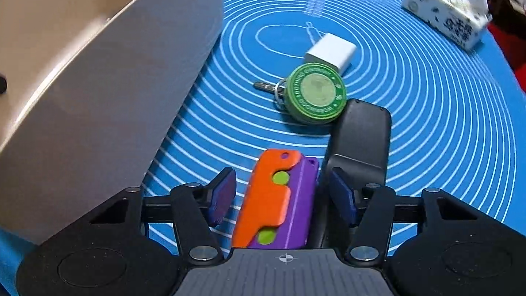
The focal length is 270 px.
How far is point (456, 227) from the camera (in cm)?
6.0
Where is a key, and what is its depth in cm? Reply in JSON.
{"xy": [264, 86], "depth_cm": 24.2}
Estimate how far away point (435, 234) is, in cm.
5.9
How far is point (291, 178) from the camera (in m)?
0.16
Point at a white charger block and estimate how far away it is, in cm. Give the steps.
Position in the image: (331, 54)
Opposite edges: (313, 45), (350, 61)
Apparent size = √((350 − 313)² + (61 − 45)²) = 40 px
Real size ≈ 3.8 cm
Depth = focal length × real size / apparent size = 270 × 3.8 / 40 = 25.6 cm
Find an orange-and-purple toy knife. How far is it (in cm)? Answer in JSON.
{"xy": [277, 205], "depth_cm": 14.9}
